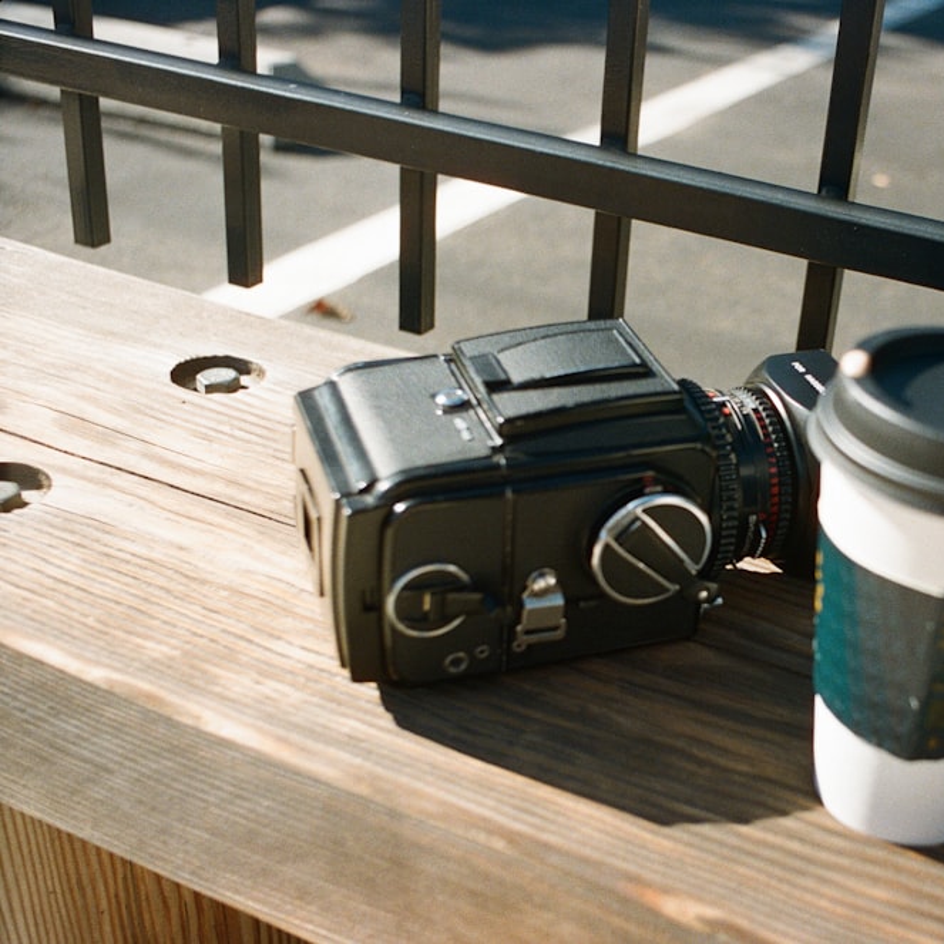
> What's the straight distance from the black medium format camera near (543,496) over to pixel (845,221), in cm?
24.1
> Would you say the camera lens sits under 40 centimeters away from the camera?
no
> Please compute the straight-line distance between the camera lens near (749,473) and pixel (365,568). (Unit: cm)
14.8
